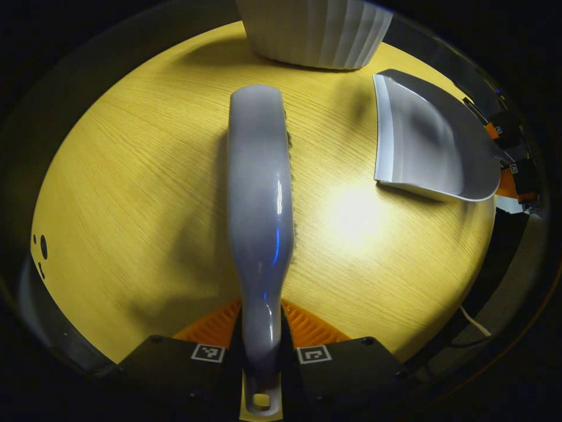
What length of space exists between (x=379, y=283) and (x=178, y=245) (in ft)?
0.589

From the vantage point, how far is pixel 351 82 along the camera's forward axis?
6.34 inches

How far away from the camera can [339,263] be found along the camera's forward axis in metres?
0.140

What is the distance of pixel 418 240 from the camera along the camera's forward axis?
0.466 feet

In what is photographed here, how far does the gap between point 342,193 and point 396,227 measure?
6.1 cm

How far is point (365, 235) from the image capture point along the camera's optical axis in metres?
0.143

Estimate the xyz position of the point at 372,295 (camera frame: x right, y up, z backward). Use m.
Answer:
(0.084, -0.084, -0.138)

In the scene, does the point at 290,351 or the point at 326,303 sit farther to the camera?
the point at 326,303

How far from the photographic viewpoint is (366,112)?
0.511 ft

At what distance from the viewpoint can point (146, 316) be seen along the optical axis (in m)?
0.131

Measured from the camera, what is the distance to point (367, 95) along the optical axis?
159mm

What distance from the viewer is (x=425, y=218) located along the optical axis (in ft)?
0.471

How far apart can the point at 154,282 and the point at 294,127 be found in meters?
0.208

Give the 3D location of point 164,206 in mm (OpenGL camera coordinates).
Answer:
(-100, 5, -140)

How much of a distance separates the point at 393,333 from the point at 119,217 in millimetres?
322

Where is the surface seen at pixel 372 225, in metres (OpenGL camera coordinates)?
(0.077, -0.013, -0.143)

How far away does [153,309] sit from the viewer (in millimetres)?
132

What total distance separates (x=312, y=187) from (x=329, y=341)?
12.2 cm

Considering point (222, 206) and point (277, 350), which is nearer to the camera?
point (277, 350)

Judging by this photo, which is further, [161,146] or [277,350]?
[161,146]

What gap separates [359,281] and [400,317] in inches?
3.35
